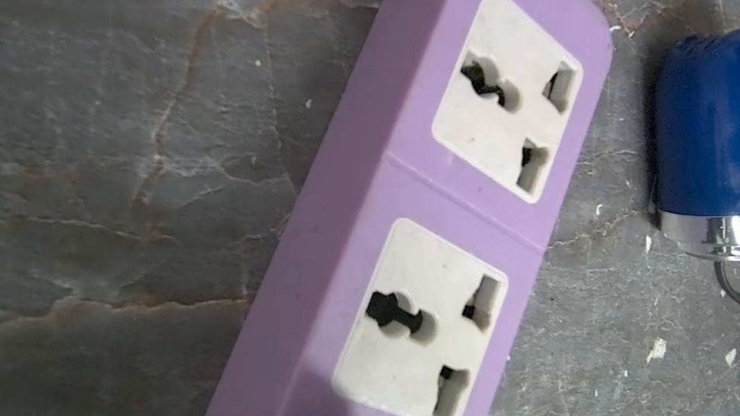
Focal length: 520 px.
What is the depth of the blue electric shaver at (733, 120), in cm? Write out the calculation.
Real size ≈ 6.8 cm
Opposite edges: (730, 33), (739, 260)
Size in the image = √((739 - 730)² + (260 - 33)²) = 227 px
Depth = focal length × real size / size in the image = 520 × 6.8 / 227 = 15.6 cm
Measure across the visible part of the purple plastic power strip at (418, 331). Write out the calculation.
Real size ≈ 5.6 cm
Opposite edges: (269, 268), (503, 368)
Size in the image = √((503 - 269)² + (368 - 268)²) = 254 px
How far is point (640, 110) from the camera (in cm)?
18.0
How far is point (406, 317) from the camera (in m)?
0.106
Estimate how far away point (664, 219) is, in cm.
18.1
